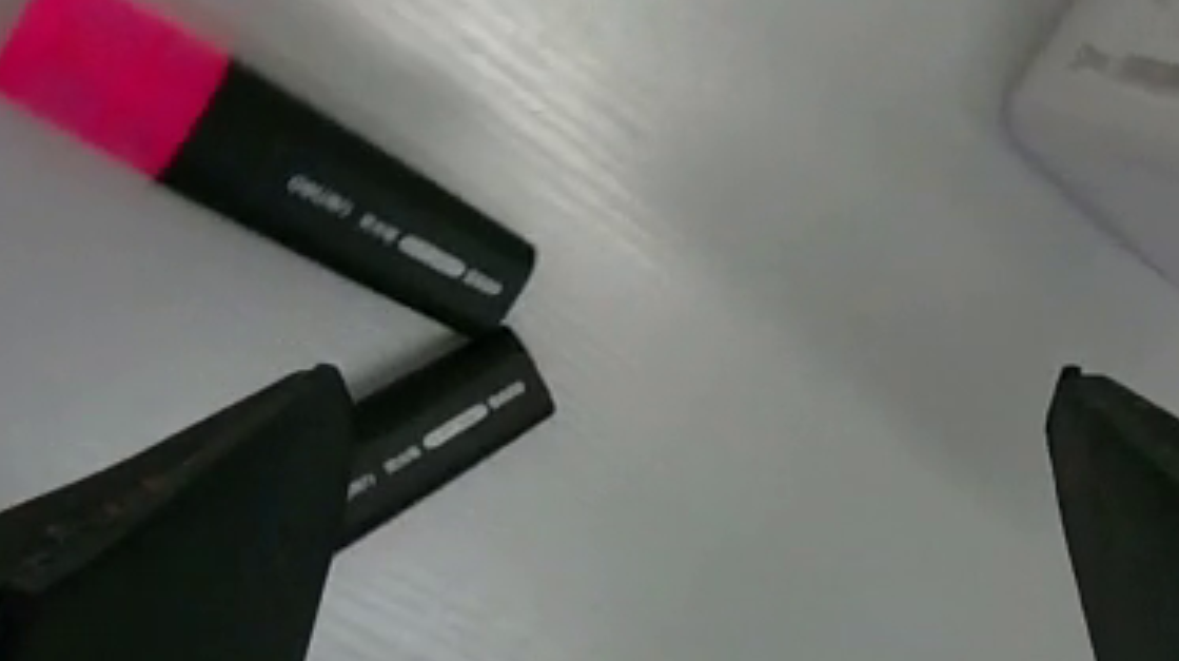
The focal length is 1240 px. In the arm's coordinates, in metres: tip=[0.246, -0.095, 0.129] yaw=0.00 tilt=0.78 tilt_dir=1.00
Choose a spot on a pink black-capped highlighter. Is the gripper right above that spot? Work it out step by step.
Pink black-capped highlighter: at (112, 71)
Going straight down, the gripper lands at: (441, 219)
Offset right in the picture ≈ -0.057 m
Offset up in the picture ≈ 0.032 m
Picture right, in the arm's axes = (cos(yaw), sin(yaw)) = (cos(0.00), sin(0.00)) = (1.000, 0.000)
Picture up, in the arm's axes = (-sin(yaw), cos(yaw)) = (0.000, 1.000)
Move = offset right × picture right + offset up × picture up = -0.057 × (1.000, 0.000) + 0.032 × (0.000, 1.000) = (-0.057, 0.032) m
New position = tip + move = (0.246, -0.095) + (-0.057, 0.032) = (0.189, -0.063) m
Length of the move = √((-0.057)² + 0.032²) = 0.065 m
Lined up (within 0.02 m)? 0.065 ≥ 0.02, so no
